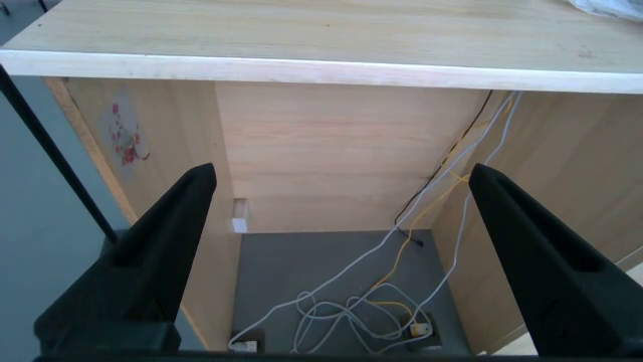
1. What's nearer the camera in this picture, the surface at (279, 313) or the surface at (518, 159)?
surface at (518, 159)
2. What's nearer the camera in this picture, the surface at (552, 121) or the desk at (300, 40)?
desk at (300, 40)
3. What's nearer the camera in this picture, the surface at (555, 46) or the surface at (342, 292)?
surface at (555, 46)
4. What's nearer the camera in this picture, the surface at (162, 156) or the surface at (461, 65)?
surface at (461, 65)
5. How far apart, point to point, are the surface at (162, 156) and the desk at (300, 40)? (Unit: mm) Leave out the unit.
293
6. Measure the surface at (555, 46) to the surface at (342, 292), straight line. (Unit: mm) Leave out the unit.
963
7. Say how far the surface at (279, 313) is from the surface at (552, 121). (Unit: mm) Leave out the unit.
901
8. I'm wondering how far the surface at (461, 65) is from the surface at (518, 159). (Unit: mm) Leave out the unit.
704
